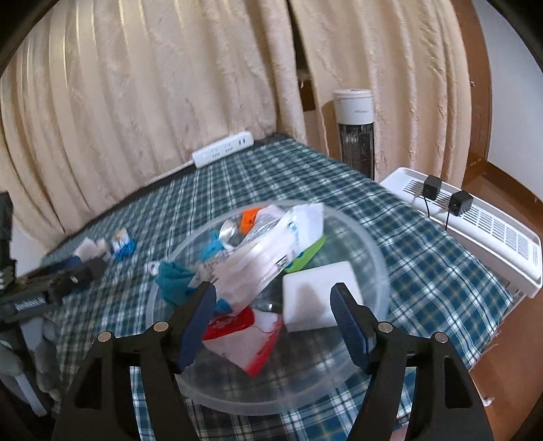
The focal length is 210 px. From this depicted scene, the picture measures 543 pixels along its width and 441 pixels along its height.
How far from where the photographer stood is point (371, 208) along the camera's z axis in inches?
9.87

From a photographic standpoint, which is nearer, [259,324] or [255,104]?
[259,324]

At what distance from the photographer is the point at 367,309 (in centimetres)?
8.3

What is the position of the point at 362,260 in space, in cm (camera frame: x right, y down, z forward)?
(9.1, 3.0, 19.5)

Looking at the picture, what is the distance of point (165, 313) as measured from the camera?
0.181 m

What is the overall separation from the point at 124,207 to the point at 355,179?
619 mm

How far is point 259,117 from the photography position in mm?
566

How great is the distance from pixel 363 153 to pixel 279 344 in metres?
0.629

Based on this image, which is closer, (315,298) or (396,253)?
(315,298)

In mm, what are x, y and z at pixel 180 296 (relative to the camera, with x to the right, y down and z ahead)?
(-84, 61, 170)

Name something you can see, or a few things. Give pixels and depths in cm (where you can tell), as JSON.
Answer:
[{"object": "white sponge block", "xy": [319, 299], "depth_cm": 14.9}, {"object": "clear bowl", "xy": [367, 244]}]

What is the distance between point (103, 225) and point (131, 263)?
324 mm

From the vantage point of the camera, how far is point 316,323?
0.471 feet

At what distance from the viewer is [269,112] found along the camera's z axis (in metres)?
0.562

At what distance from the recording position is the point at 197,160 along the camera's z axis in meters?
0.552

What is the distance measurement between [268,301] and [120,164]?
2.041 ft

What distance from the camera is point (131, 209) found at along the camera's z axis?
48.4cm

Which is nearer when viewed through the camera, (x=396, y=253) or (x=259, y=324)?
(x=259, y=324)
